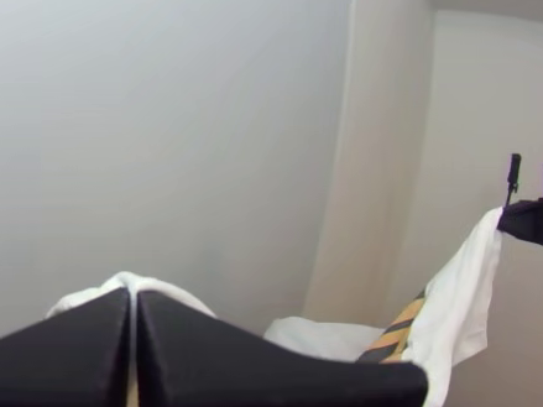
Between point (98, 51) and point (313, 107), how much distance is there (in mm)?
654

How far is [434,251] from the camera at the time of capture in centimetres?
210.6

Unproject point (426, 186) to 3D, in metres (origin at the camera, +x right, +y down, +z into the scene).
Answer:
(0.801, -0.078, 2.085)

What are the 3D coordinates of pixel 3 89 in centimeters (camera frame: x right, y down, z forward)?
(-38.7, -17.2, 52.3)

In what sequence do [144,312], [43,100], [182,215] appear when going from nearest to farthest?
[144,312] → [43,100] → [182,215]

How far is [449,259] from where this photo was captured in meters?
2.06

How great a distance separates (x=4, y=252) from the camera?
58.4cm

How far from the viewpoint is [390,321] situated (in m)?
2.30

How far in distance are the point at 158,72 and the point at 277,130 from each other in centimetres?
38.5

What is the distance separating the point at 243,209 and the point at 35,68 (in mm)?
589

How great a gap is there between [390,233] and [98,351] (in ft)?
6.16

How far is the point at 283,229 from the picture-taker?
3.870 ft

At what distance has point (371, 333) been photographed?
967 millimetres

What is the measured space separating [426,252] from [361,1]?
1331 mm

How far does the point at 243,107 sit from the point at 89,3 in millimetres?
421

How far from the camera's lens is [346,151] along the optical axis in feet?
4.43

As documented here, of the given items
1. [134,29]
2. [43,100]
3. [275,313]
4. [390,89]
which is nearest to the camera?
[43,100]

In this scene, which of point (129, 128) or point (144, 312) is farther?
point (129, 128)

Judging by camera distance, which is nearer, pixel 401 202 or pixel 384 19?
pixel 384 19

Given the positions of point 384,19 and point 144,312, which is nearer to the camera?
point 144,312

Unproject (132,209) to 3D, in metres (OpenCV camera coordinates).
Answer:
(-0.258, 0.012, 0.769)

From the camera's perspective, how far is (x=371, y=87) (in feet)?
4.61

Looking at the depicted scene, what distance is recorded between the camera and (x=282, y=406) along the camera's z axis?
42mm
